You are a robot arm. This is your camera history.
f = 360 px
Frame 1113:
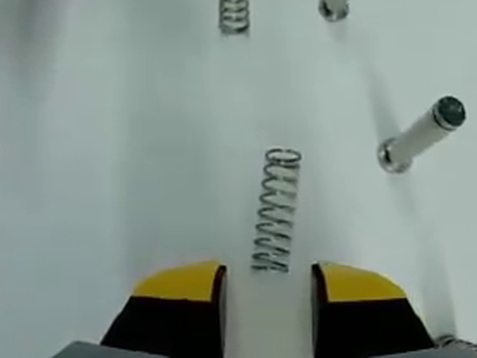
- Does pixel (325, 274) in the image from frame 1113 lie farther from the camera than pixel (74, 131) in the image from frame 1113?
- No
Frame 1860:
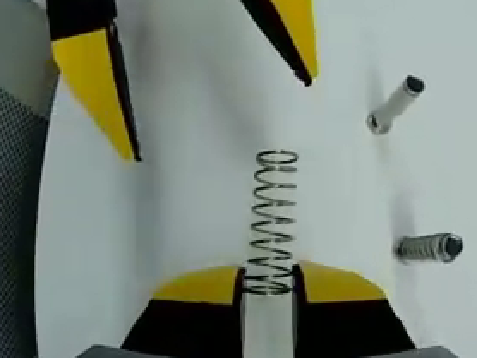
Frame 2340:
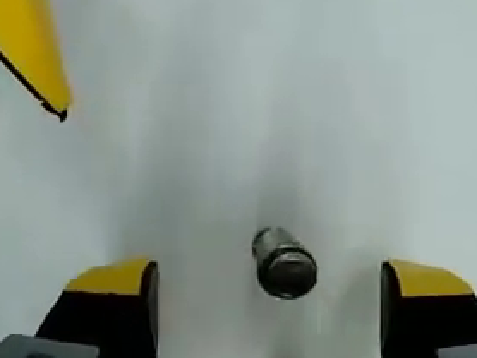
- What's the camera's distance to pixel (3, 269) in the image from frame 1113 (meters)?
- 0.157 meters, roughly.
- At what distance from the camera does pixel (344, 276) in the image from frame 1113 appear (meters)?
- Estimated at 0.098 meters.
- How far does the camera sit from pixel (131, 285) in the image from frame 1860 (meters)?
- Estimated at 0.206 meters.
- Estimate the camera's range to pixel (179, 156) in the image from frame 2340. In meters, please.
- 0.148 meters, roughly.
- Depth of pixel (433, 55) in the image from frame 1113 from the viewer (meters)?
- Depth: 0.170 meters.
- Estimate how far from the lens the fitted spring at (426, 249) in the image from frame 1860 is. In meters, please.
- The camera is 0.172 meters from the fitted spring at (426, 249) in the image from frame 1860.
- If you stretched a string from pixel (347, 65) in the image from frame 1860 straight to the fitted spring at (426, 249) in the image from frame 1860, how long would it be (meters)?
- They're about 0.136 meters apart.
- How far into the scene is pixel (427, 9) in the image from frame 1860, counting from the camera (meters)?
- Close to 0.249 meters.
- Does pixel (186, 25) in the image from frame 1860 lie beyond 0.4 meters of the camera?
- No
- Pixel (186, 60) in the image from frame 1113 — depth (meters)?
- Pixel (186, 60) in the image from frame 1113 sits about 0.175 meters away.
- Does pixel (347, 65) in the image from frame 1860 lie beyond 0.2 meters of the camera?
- Yes
